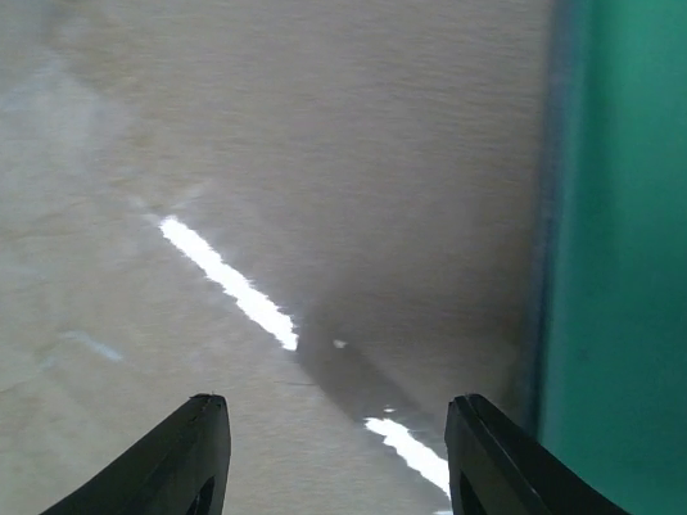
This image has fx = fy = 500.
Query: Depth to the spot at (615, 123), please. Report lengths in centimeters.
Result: 9.1 cm
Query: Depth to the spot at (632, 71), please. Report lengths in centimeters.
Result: 8.9 cm
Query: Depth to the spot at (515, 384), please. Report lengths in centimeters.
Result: 10.6 cm
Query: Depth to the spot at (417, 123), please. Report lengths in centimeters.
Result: 10.2 cm
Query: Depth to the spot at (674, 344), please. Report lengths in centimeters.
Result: 9.5 cm
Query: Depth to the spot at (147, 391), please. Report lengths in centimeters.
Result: 13.0 cm
